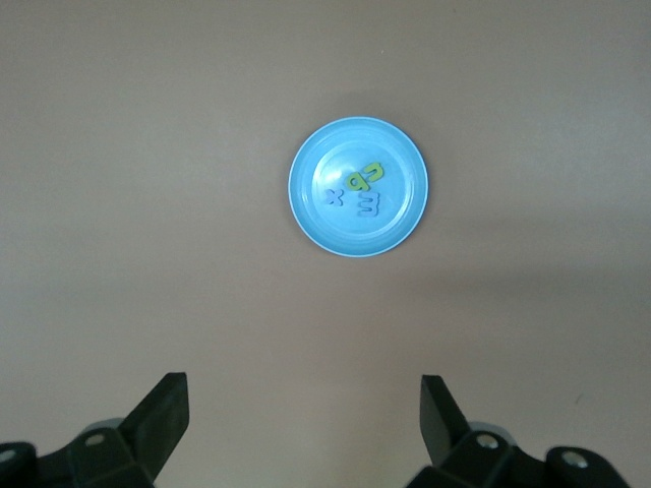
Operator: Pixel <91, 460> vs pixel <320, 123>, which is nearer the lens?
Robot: That's pixel <91, 460>.
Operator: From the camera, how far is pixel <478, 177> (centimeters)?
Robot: About 56.6 centimeters.
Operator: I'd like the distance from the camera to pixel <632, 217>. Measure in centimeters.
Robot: I'd estimate 55.5 centimeters.
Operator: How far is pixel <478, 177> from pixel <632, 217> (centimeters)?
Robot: About 22.3 centimeters.
